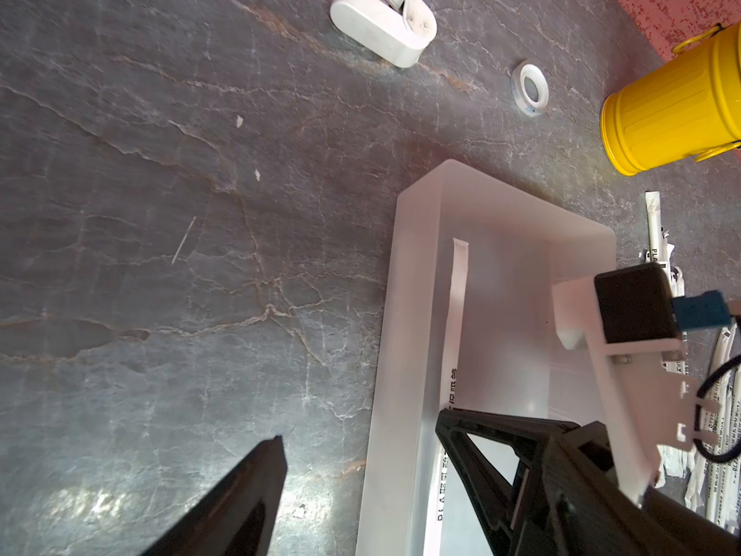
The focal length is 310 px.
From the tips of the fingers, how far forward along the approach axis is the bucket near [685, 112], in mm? 264
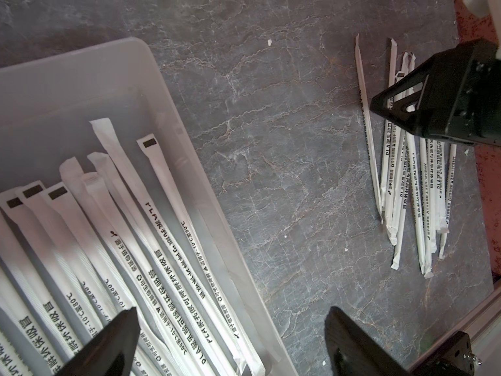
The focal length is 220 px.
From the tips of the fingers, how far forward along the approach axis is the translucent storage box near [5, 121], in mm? 94
